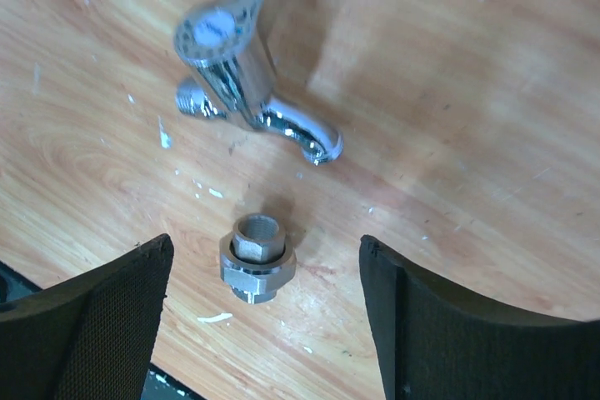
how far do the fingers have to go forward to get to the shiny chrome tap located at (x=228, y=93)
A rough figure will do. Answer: 3 cm or so.
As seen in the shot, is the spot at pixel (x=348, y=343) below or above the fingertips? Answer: The spot at pixel (x=348, y=343) appears below the fingertips in the shot.
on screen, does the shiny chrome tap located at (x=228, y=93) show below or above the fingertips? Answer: In the shot, the shiny chrome tap located at (x=228, y=93) is above the fingertips.
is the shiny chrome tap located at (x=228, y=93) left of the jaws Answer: yes
